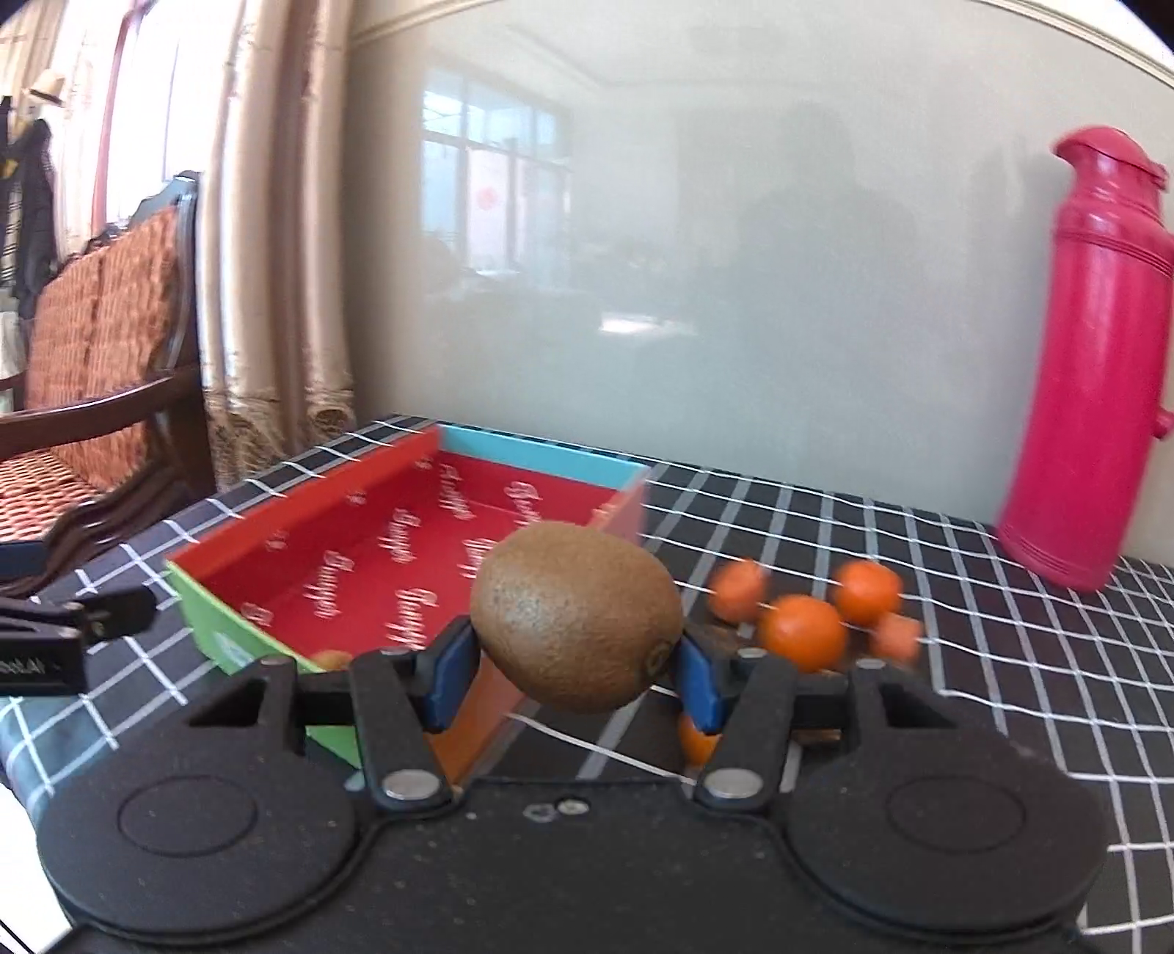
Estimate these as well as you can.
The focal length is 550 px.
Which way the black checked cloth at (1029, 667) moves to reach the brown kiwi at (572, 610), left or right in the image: left.
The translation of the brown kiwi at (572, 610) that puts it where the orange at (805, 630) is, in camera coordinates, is 11 cm to the right, 4 cm down and 13 cm forward.
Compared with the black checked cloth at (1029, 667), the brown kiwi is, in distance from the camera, closer.
